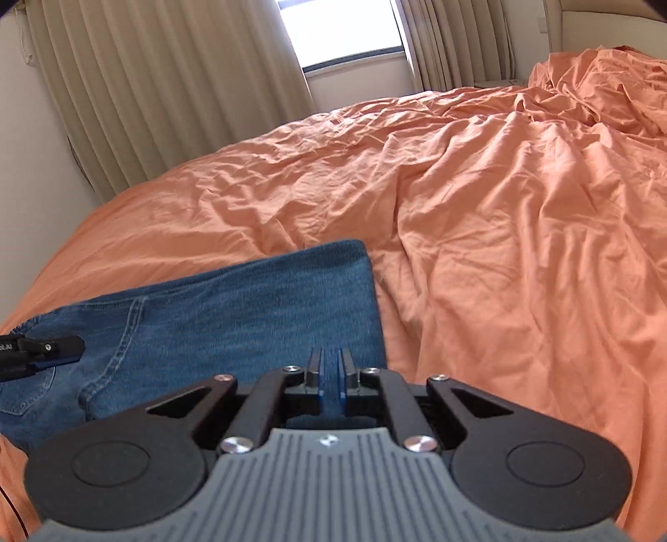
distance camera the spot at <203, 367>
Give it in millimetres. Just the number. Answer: 238
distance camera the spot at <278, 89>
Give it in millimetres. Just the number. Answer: 1274
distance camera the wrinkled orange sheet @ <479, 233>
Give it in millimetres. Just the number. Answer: 272
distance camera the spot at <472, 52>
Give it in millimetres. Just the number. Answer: 1193
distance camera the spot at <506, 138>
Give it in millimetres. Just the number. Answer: 416
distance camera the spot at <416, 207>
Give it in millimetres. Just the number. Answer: 332
